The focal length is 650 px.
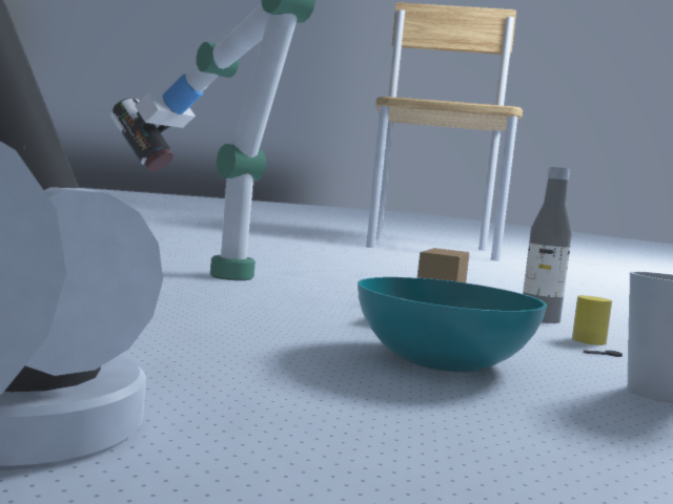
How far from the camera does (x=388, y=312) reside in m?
0.608

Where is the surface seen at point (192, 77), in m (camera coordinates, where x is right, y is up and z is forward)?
(-0.282, 0.344, 1.271)

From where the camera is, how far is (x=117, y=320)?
0.383m

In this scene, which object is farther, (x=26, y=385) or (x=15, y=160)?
(x=26, y=385)

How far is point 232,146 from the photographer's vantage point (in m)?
1.062

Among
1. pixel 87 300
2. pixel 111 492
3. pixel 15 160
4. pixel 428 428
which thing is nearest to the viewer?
pixel 15 160

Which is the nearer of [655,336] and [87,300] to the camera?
[87,300]

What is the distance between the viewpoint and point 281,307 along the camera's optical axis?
2.909ft

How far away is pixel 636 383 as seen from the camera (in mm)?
616

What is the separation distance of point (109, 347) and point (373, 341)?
395mm

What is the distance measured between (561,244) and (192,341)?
568 mm

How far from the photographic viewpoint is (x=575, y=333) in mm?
849

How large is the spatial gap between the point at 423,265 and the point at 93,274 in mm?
679

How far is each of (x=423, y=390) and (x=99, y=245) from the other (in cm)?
31.5

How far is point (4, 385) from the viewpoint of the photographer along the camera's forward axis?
0.222 m

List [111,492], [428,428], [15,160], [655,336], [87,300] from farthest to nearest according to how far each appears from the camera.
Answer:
[655,336] → [428,428] → [87,300] → [111,492] → [15,160]

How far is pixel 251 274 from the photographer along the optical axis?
1.099 metres

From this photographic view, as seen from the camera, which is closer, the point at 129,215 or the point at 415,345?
the point at 129,215

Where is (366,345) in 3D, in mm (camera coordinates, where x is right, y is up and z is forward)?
(33, -103, 709)

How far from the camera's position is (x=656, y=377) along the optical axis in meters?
0.600

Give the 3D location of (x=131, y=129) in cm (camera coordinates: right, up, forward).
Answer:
(-41.6, 24.9, 131.4)

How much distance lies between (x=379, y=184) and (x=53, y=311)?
5.802 ft

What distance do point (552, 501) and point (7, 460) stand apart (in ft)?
0.994
